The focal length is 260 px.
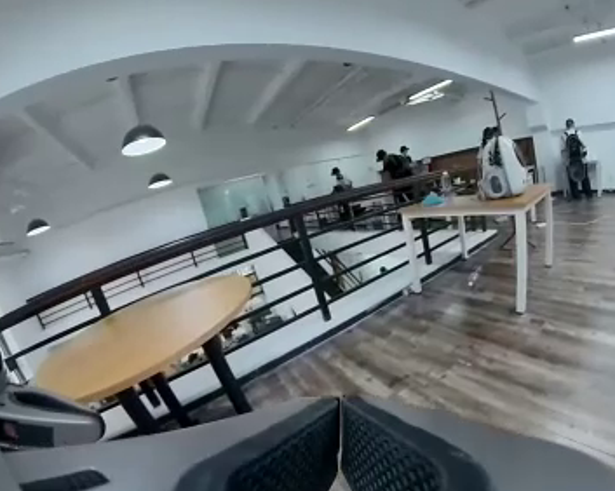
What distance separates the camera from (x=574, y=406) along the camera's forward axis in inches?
26.26

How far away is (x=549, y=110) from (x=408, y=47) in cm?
493.0

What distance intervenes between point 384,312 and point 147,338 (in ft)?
5.697

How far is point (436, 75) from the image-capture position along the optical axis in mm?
2842

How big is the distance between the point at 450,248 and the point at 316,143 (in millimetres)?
5001

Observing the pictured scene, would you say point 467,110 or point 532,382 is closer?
point 532,382

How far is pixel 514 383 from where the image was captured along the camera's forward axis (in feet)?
3.077

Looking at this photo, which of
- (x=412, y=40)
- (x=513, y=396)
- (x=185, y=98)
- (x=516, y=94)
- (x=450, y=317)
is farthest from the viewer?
(x=185, y=98)

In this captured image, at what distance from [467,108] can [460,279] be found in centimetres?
537.8

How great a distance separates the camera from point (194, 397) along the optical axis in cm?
148.7

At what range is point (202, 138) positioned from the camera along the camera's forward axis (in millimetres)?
6521

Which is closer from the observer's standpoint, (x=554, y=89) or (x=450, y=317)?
(x=450, y=317)

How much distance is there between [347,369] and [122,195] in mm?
6684

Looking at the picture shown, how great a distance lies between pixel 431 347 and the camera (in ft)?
4.741

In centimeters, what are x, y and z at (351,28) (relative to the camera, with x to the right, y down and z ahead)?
(33.5, -196.1, 201.4)

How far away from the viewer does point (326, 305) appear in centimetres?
203.7

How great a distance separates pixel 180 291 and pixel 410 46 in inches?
123.33

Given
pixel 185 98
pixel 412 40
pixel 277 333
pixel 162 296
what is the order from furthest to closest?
pixel 185 98
pixel 412 40
pixel 277 333
pixel 162 296

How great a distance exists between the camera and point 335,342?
6.040 feet

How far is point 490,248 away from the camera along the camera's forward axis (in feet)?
9.207

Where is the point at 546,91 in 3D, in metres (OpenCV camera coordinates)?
(5.263, -3.679, 4.173)

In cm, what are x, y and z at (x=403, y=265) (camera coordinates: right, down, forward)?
(92.5, 18.9, 244.6)

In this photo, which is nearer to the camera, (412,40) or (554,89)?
(412,40)
